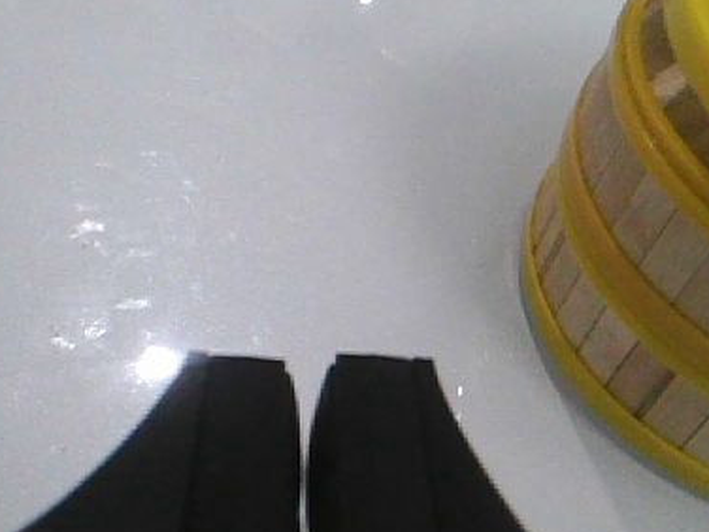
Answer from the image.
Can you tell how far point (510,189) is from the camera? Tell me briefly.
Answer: The estimated depth of point (510,189) from the camera is 19 inches.
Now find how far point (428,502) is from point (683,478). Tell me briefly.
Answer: The straight-line distance between point (683,478) and point (428,502) is 13 inches.
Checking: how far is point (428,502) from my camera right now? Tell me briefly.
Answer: Looking through the camera, point (428,502) is about 3 inches away.
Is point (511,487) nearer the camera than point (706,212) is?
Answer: No
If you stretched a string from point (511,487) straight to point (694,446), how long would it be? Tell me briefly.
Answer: A string stretched from point (511,487) to point (694,446) would measure 3 inches.
